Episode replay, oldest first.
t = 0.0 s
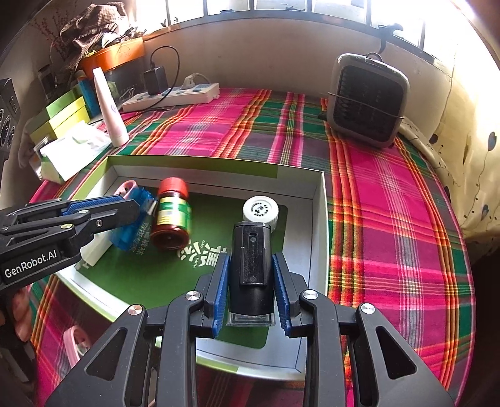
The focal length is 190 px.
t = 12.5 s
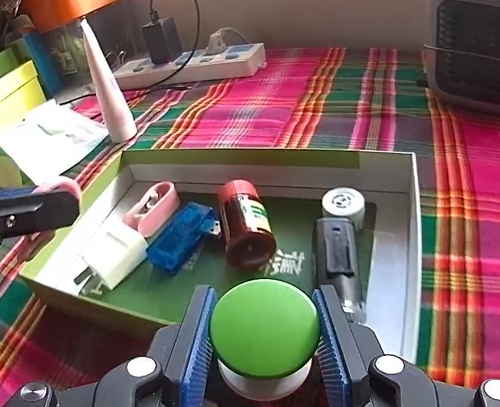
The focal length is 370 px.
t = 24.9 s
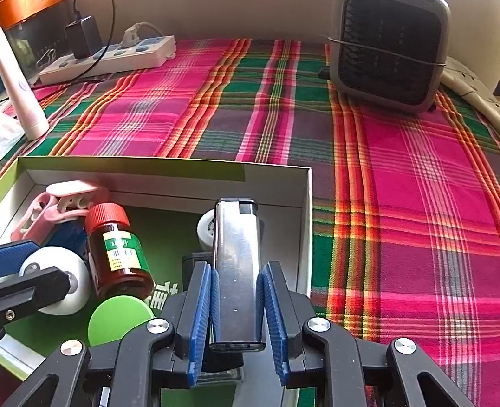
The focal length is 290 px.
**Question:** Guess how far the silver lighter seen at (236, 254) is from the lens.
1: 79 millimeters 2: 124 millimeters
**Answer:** 2

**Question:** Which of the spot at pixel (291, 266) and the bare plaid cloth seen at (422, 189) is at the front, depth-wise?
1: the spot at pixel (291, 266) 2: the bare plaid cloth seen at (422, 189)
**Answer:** 1

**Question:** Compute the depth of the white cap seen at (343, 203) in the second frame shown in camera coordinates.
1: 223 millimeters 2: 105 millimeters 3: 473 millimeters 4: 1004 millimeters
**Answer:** 1

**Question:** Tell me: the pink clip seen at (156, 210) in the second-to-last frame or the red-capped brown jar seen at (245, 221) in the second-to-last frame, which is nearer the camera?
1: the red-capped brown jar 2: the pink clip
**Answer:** 1

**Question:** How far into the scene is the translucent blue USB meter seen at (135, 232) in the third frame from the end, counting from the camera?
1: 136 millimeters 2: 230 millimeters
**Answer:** 1

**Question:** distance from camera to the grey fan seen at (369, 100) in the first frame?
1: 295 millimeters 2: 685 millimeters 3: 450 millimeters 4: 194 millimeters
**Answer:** 4

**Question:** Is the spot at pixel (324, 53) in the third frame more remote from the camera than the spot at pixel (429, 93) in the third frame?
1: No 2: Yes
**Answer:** 2

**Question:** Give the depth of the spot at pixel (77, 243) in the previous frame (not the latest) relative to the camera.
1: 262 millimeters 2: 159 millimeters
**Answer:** 1

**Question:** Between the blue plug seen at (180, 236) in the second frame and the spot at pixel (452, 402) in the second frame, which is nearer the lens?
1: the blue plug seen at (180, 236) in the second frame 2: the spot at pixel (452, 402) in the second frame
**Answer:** 2

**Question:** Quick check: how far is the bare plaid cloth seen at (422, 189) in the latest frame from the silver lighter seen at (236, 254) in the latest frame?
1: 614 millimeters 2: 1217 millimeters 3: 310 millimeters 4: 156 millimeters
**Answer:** 4

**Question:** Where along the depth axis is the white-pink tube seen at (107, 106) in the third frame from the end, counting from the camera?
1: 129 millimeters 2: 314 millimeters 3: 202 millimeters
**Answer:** 3

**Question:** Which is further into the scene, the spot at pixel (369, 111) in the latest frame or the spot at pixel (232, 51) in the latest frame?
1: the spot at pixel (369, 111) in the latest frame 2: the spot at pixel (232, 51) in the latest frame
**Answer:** 2

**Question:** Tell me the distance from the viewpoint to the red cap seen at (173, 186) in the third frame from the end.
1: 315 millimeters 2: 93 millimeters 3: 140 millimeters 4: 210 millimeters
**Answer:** 3

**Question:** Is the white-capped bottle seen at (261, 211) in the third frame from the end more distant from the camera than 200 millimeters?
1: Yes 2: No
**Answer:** 2

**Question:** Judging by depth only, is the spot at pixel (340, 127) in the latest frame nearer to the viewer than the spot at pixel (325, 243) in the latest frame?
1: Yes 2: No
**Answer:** 2

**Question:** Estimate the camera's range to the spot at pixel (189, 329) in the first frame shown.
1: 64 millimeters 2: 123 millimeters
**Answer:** 1

